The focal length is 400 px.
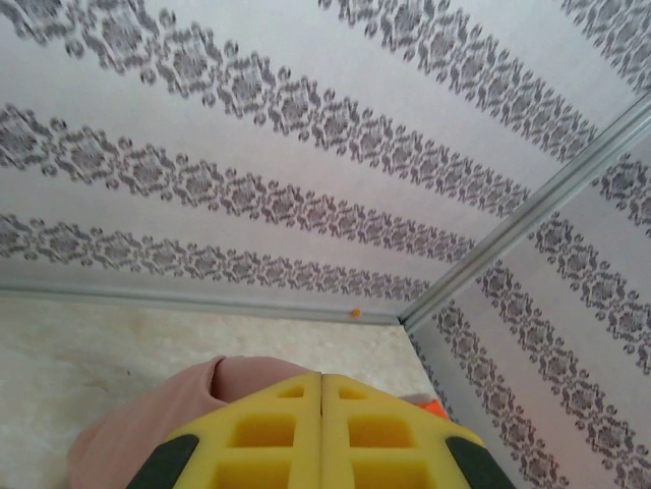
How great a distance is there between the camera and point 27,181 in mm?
407

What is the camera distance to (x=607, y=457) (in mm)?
602

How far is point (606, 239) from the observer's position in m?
0.643

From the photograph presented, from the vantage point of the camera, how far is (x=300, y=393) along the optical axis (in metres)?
0.082

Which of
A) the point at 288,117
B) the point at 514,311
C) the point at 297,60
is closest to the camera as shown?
the point at 297,60

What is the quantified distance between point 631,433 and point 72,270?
81.8 centimetres

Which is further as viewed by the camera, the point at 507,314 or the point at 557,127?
the point at 507,314

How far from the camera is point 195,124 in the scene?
1.384ft

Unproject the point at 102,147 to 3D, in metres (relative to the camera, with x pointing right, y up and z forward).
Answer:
(-0.221, 0.103, 0.406)

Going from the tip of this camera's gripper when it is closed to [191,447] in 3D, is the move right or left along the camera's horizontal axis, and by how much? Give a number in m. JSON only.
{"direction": "left", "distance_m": 0.020}

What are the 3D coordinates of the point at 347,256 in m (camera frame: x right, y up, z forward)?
(0.049, -0.014, 0.688)

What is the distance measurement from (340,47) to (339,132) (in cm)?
10.4

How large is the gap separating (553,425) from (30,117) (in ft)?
2.750

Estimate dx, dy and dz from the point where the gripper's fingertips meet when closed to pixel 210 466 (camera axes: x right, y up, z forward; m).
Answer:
(-0.016, 0.003, -0.037)

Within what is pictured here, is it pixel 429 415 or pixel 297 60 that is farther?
pixel 297 60

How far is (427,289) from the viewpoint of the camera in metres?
0.877

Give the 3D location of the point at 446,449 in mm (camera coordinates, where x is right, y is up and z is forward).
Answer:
(19, -31, 60)

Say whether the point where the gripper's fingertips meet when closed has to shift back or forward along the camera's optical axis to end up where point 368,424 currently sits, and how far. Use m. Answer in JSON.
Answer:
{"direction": "back", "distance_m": 0.022}

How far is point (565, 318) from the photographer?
26.63 inches

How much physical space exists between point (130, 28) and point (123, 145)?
0.388ft

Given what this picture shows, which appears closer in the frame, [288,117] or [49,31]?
[49,31]

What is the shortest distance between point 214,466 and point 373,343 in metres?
0.750

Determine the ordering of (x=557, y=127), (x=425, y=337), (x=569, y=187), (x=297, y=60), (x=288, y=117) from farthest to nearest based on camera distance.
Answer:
1. (x=425, y=337)
2. (x=569, y=187)
3. (x=557, y=127)
4. (x=288, y=117)
5. (x=297, y=60)

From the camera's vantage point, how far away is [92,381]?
18.06 inches

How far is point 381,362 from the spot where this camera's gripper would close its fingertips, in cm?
69.6

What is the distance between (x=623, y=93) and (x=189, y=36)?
622 millimetres

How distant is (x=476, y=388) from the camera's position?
78.4 centimetres
